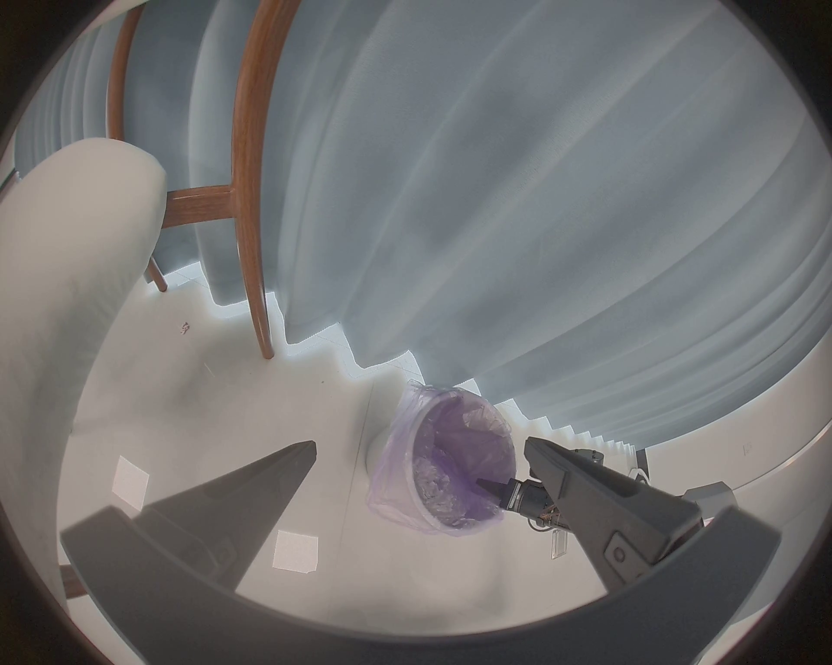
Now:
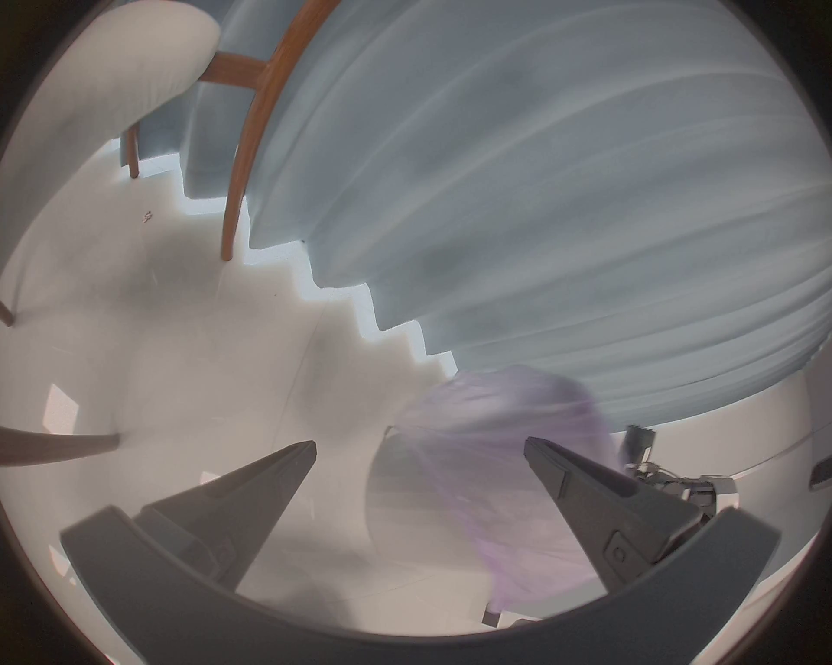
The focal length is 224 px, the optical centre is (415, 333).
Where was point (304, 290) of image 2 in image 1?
[351, 371]
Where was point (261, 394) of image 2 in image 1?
[324, 480]
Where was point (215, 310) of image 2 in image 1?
[268, 407]
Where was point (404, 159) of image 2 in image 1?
[414, 232]
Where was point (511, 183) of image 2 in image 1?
[535, 225]
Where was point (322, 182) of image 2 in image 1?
[340, 272]
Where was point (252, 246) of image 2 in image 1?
[290, 341]
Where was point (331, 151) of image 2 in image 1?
[338, 243]
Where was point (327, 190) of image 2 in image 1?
[348, 276]
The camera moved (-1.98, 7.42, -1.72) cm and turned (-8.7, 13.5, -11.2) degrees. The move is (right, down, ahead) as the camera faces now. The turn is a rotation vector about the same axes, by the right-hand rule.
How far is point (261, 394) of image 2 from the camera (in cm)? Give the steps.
In image 1: (324, 480)
Lens distortion: too large to triangulate
Depth ≈ 39.6 cm
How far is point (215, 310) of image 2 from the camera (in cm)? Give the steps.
In image 1: (268, 407)
Lens distortion: too large to triangulate
Depth ≈ 35.9 cm
